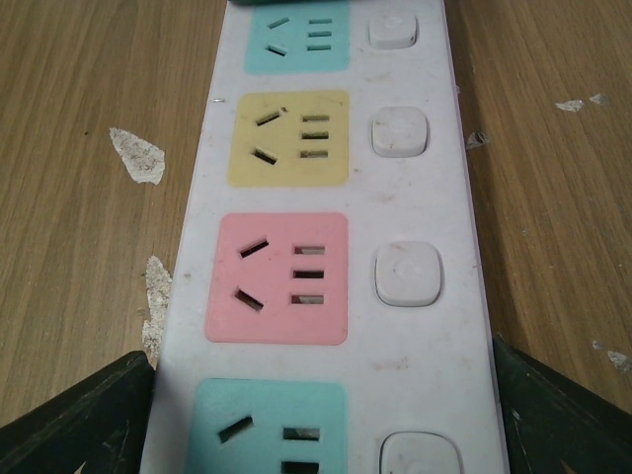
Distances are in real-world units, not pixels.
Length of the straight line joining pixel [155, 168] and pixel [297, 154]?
0.070 m.
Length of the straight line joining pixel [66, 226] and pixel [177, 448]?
0.101 m.
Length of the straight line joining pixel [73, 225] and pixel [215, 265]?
0.080 m.
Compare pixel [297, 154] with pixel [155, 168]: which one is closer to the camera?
Pixel [297, 154].
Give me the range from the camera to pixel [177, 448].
0.081 m.
